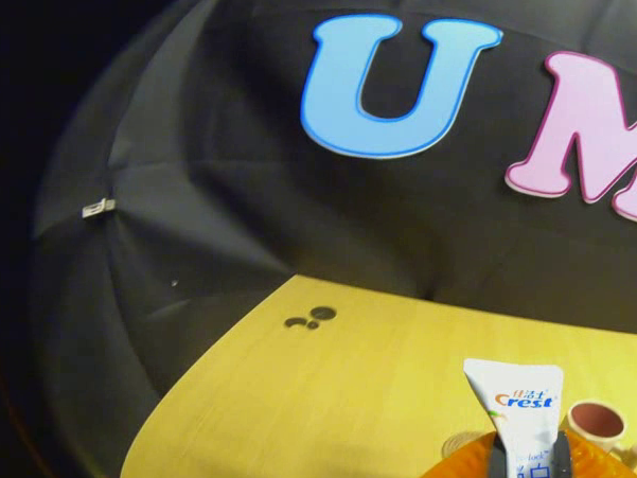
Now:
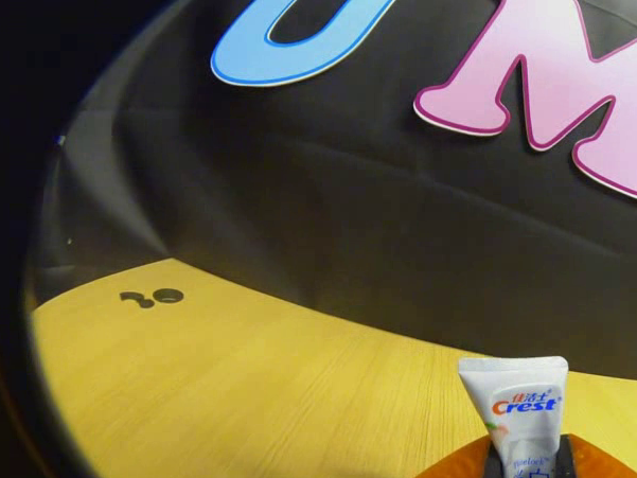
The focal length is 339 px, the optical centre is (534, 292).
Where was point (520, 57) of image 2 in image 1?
[576, 134]
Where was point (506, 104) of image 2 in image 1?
[567, 172]
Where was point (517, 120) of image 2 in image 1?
[575, 183]
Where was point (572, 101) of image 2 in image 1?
[612, 164]
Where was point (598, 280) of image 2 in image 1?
[629, 277]
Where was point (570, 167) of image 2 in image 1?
[610, 211]
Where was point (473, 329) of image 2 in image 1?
[549, 310]
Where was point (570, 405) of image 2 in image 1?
[611, 357]
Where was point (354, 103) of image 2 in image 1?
[459, 172]
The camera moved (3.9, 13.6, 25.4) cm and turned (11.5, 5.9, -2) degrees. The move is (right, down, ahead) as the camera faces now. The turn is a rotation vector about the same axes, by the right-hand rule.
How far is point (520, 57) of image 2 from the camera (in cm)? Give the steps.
Match in image 1: (576, 134)
Lens distortion: too large to triangulate
Depth by eye ~ 33.8 cm
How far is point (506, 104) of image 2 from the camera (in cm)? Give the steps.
Match in image 1: (567, 172)
Lens distortion: too large to triangulate
Depth by eye ~ 36.1 cm
